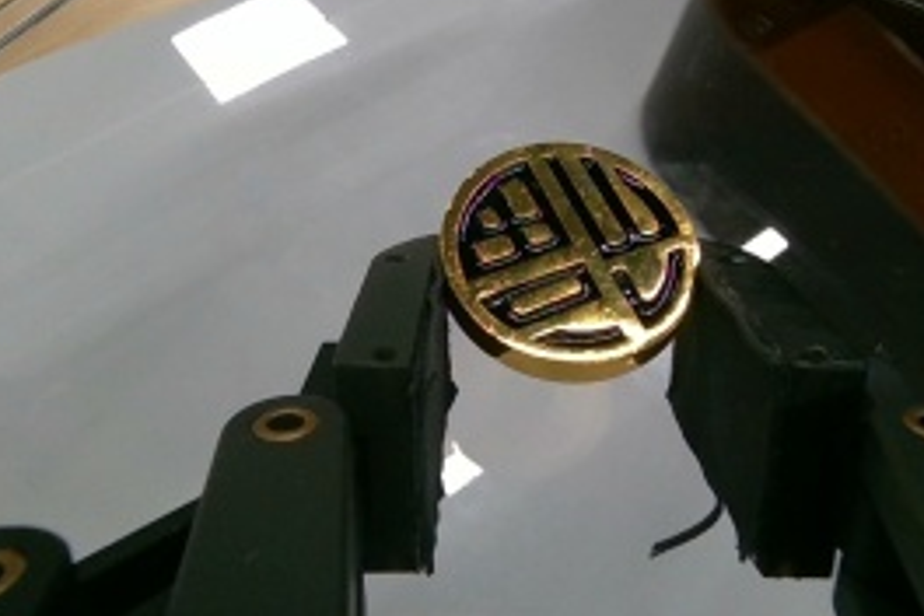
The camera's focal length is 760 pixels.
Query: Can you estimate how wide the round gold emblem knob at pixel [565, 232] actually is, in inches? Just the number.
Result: 1.2
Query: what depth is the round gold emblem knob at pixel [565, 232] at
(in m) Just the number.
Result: 0.098
